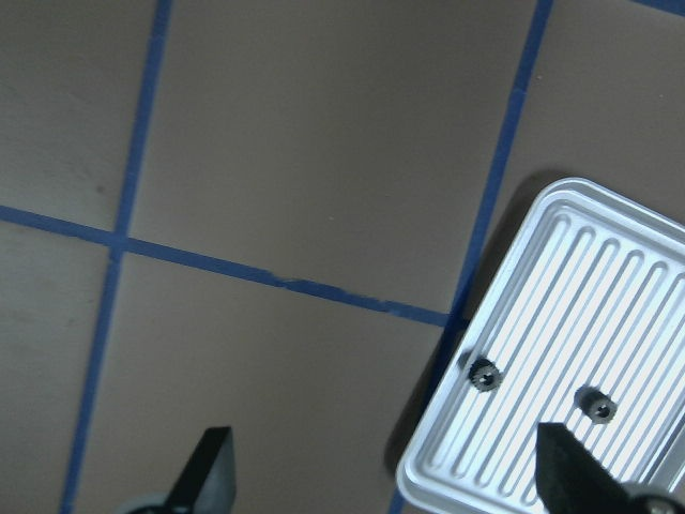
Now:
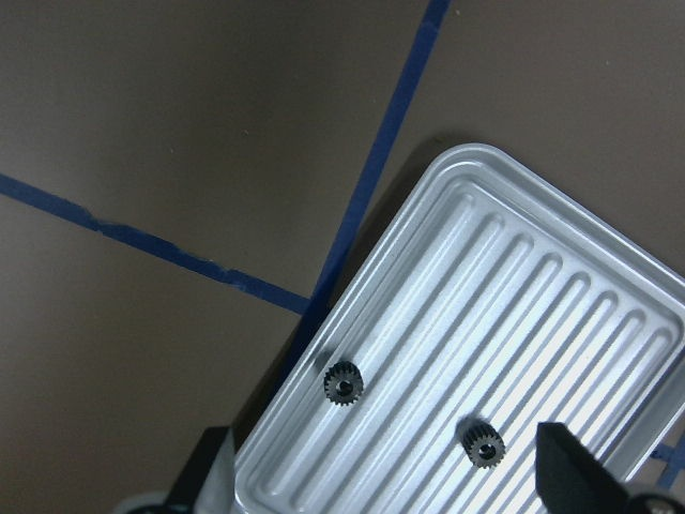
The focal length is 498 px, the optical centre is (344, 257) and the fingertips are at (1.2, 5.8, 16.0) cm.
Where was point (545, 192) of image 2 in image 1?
[626, 206]
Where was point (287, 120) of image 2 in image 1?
[415, 181]
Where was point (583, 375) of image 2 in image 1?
[670, 341]
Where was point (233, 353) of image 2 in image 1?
[394, 365]
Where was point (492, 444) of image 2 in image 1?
[605, 405]
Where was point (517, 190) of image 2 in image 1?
[603, 206]
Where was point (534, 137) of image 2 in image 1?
[611, 163]
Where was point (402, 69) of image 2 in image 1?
[501, 127]
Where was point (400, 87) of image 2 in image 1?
[501, 142]
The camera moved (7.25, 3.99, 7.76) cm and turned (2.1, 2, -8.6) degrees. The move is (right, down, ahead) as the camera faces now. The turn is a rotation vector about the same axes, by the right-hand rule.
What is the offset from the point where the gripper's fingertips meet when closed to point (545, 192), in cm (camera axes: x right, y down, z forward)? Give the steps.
In image 1: (626, 206)
Lens distortion: small
Corrected for the turn = (626, 206) rotated by (-2.1, -2, 8.6) degrees = (606, 266)
Parallax in y = 266 - 192 = 74 px
Pixels from centre = 266 - 257 = 9 px
Depth = (focal length * move down - pixels from centre * move ahead) / parallax = (498 * 3.99 - 9 * 7.76) / 74 = (1987.02 - 69.84) / 74 = 1917.18 / 74 = 25.9 cm
Right of the camera = (x - centre x) * depth / focal length = (545 - 344) * 25.9 / 498 = 10.5 cm
Down from the camera = (y - centre y) * depth / focal length = (192 - 257) * 25.9 / 498 = -3.4 cm
From the fingertips = (right, down, depth) - fingertips = (10.5, -3.4, 25.9) - (1.2, 5.8, 16.0) = (9.3, -9.2, 9.9) cm
Between the fingers? no
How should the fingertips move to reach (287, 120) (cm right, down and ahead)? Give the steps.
In image 1: (415, 181)
Lens distortion: small
Corrected for the turn = (415, 181) rotated by (-2.1, -2, 8.6) degrees = (406, 210)
Parallax in x = 406 - 287 = 119 px
Pixels from centre = 406 - 344 = 62 px
Depth = (focal length * move right - pixels from centre * move ahead) / parallax = (498 * 7.25 - 62 * 7.76) / 119 = (3610.5 - 481.12) / 119 = 3129.38 / 119 = 26.3 cm
Right of the camera = (x - centre x) * depth / focal length = (287 - 344) * 26.3 / 498 = -3.0 cm
Down from the camera = (y - centre y) * depth / focal length = (120 - 257) * 26.3 / 498 = -7.2 cm
From the fingertips = (right, down, depth) - fingertips = (-3.0, -7.2, 26.3) - (1.2, 5.8, 16.0) = (-4.2, -13.0, 10.3) cm
Between the fingers? no
